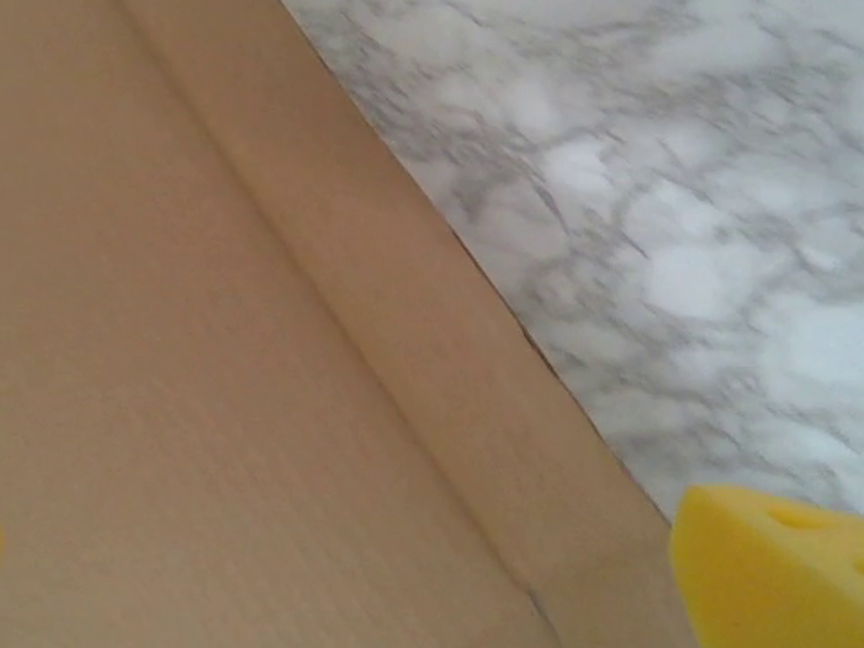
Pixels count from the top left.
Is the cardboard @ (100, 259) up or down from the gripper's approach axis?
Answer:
down
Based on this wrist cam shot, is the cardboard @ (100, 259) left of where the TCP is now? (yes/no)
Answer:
yes
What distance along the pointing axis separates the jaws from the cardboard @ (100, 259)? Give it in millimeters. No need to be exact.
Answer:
136
